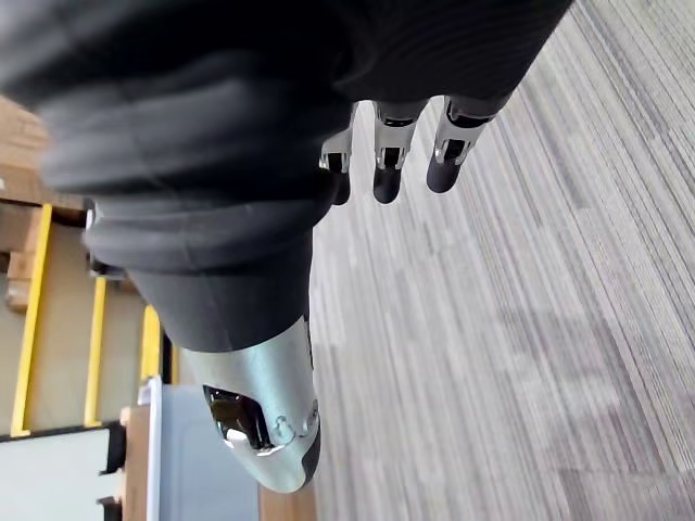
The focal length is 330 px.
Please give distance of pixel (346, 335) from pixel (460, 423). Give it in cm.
43.4 centimetres
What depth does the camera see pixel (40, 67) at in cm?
4.4 centimetres
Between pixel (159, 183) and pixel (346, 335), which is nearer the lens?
pixel (159, 183)
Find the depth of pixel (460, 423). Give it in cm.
70.0 centimetres
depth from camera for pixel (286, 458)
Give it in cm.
7.1 centimetres
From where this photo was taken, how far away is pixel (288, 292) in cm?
6.4 centimetres
